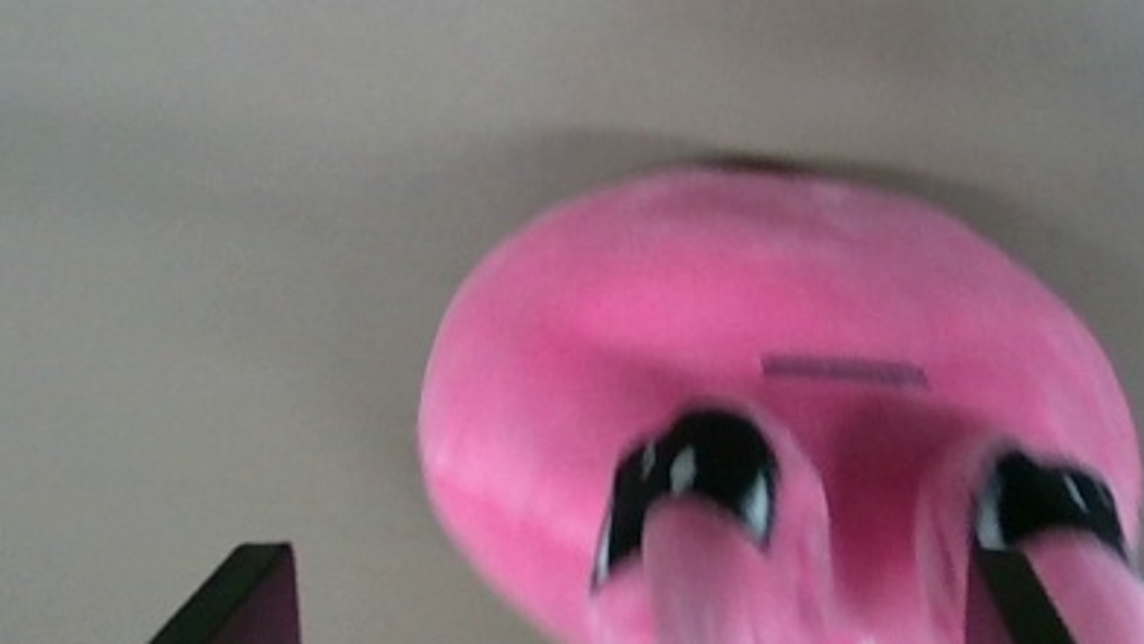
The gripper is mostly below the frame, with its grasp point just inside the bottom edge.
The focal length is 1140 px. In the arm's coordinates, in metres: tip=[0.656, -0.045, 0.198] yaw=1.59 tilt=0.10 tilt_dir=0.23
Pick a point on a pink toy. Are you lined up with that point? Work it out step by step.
Pink toy: pixel (782, 466)
Spot straight below the gripper: (641, 483)
Error right in the image: about 0.026 m
Error up in the image: about 0.002 m
Image right, in the arm's axes = (cos(yaw), sin(yaw)) = (cos(1.59), sin(1.59)) = (-0.019, 1.000)
Image up, in the arm's axes = (-sin(yaw), cos(yaw)) = (-1.000, -0.019)
Move = error right * image right + error up * image up = 0.026 * (-0.019, 1.000) + 0.002 * (-1.000, -0.019) = (-0.002, 0.026) m
Target = tip + move = (0.656, -0.045) + (-0.002, 0.026) = (0.654, -0.019) m
Length of the move = sqrt((-0.002)^2 + 0.026^2) = 0.026 m
Lined up (within 0.02 m)? 0.026 >= 0.02, so no
